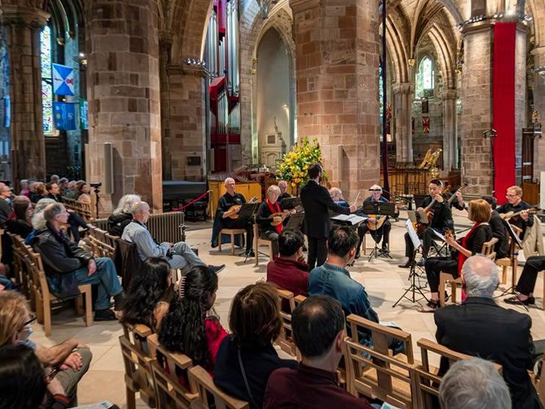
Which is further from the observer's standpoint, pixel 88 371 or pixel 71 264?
pixel 71 264

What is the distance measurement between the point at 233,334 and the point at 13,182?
46.7 ft

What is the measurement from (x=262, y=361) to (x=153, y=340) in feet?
2.36

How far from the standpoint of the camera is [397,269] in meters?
7.16

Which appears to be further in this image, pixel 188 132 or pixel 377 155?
pixel 188 132

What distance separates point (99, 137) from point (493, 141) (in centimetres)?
1169

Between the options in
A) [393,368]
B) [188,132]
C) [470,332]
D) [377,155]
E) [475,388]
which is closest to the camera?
[475,388]

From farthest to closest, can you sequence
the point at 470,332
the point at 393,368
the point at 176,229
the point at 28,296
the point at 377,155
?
the point at 377,155
the point at 176,229
the point at 28,296
the point at 393,368
the point at 470,332

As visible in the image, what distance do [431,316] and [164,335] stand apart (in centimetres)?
344

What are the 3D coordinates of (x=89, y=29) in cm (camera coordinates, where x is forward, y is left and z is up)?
(760, 292, 280)

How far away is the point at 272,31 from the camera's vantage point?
2556cm

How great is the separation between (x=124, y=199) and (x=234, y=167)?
15.7 metres

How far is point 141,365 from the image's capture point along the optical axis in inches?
101

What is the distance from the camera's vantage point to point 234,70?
2120 cm

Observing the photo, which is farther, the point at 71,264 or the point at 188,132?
the point at 188,132

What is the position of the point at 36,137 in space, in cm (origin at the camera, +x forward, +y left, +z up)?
(1444, 711, 202)

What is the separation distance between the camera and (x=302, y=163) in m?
9.69

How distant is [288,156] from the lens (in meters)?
9.79

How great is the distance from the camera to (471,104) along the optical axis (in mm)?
14574

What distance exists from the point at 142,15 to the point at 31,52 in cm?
859

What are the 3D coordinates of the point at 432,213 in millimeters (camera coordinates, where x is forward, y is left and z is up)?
(6173, -2149, -123)

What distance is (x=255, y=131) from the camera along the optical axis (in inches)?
991

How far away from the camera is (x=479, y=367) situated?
1382 millimetres
